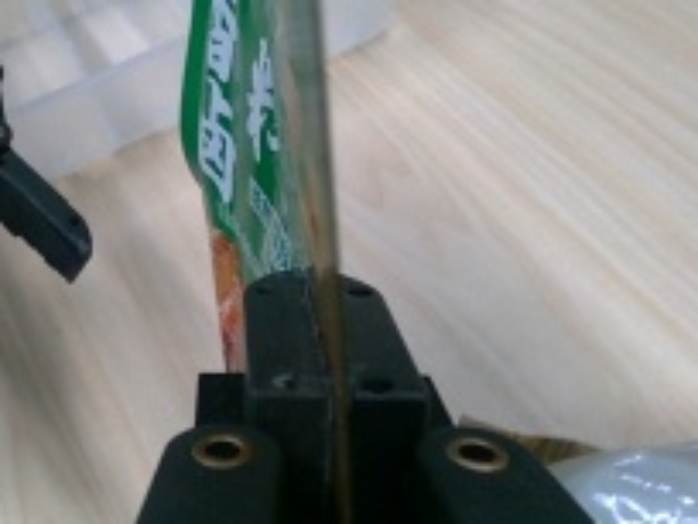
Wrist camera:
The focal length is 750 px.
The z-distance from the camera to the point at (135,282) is 296 mm.
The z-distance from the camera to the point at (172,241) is 309 mm.
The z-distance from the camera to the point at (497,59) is 377 mm.
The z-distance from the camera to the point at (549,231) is 309 mm.
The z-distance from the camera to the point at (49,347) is 276 mm.
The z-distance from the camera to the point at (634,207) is 316 mm.
